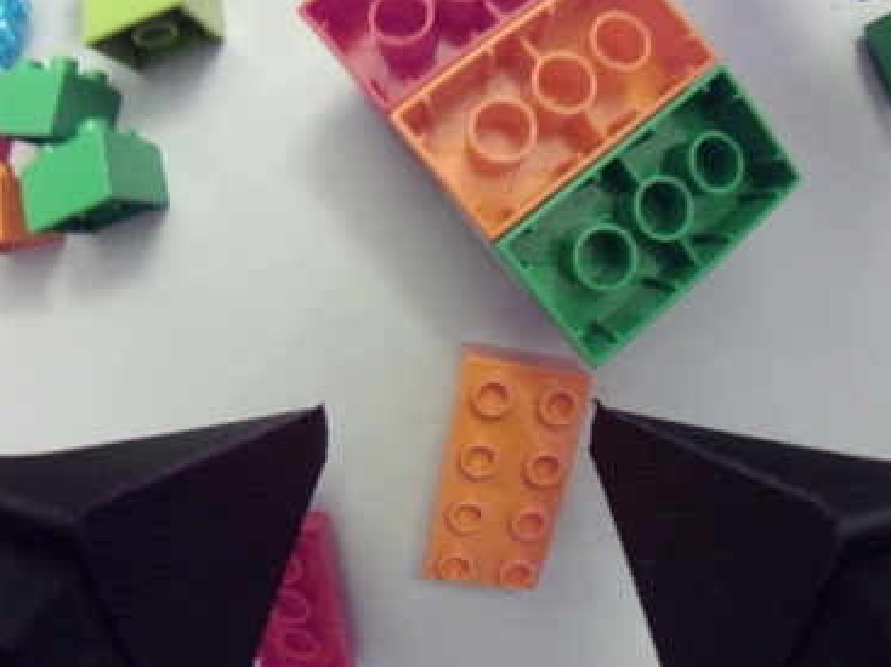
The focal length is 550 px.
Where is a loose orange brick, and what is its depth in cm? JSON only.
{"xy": [506, 464], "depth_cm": 12.9}
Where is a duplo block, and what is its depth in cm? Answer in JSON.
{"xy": [554, 112], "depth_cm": 10.1}
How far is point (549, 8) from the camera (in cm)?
10.0
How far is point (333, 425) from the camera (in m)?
0.15
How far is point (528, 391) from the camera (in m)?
0.13
